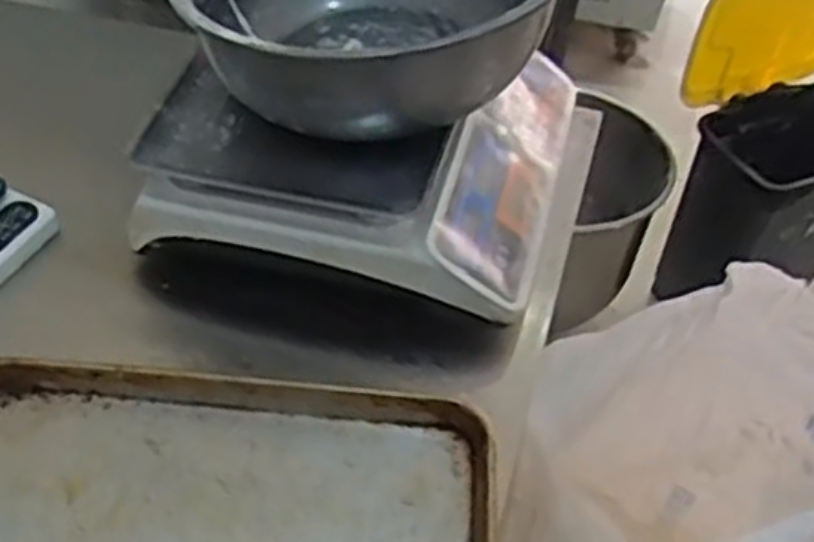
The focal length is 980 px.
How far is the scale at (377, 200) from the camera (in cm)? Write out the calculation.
Opposite edges: (152, 114), (555, 194)
Physical span ≈ 36.1 cm
Apparent span = √((555 - 152)² + (194 - 114)²) = 411 px
Depth = focal length · physical span / apparent span = 980 · 36.1 / 411 = 86.1 cm
